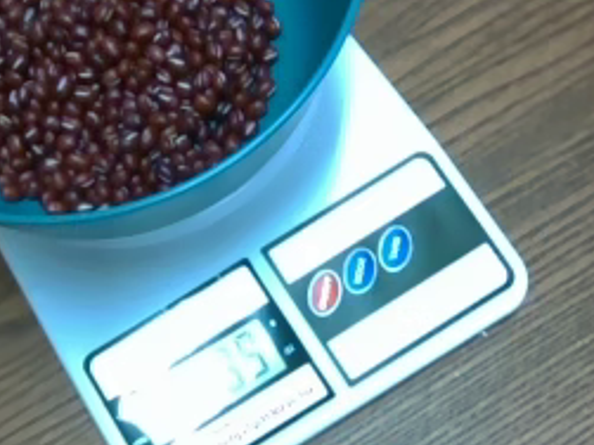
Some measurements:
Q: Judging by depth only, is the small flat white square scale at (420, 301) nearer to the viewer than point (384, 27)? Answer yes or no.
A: yes
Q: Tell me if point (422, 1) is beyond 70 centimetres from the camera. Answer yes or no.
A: no
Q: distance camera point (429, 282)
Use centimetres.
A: Its depth is about 27.2 centimetres.
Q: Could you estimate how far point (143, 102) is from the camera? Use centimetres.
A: 25.5 centimetres from the camera.
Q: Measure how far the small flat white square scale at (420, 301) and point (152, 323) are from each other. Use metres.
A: Around 0.092 metres.
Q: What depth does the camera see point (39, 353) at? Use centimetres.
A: Point (39, 353) sits about 27.6 centimetres away.
